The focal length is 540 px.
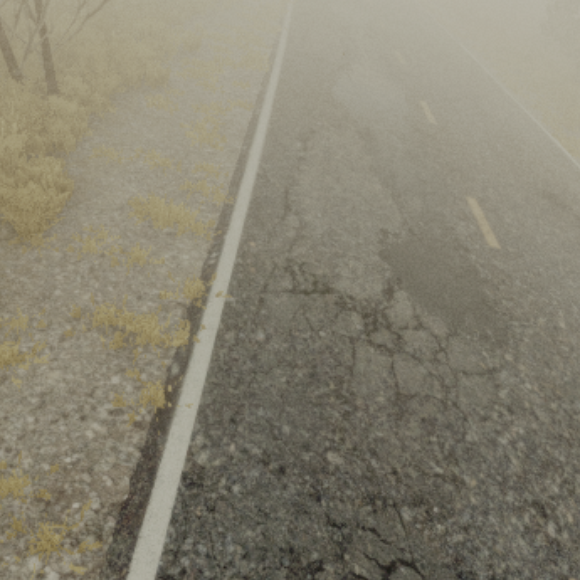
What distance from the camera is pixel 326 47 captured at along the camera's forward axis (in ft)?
49.2

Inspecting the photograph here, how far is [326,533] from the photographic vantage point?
3904 millimetres

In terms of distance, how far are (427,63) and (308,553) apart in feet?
53.2

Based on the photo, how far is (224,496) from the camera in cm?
394

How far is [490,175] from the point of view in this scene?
32.9ft

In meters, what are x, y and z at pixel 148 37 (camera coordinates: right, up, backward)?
(-3.07, 5.50, -11.05)

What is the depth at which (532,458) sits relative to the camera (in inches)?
192

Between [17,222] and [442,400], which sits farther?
[17,222]

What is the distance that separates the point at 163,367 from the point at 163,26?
958 cm

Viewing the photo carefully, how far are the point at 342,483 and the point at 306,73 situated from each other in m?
10.7

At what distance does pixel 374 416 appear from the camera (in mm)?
4805

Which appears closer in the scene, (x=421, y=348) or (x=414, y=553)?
(x=414, y=553)

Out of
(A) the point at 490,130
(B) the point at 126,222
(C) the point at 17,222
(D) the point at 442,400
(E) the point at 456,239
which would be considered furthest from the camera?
(A) the point at 490,130

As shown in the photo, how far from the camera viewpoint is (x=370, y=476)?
14.2ft

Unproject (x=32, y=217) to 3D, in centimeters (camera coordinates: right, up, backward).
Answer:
(-268, 77, -544)

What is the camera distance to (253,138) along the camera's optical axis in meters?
8.92

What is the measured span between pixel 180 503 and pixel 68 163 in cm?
505

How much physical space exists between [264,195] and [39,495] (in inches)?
188

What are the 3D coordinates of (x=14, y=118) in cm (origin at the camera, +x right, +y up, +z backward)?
(-369, 230, -684)

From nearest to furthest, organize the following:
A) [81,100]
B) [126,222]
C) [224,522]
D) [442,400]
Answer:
[224,522] < [442,400] < [126,222] < [81,100]

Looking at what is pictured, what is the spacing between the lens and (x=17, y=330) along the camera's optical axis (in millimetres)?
4675
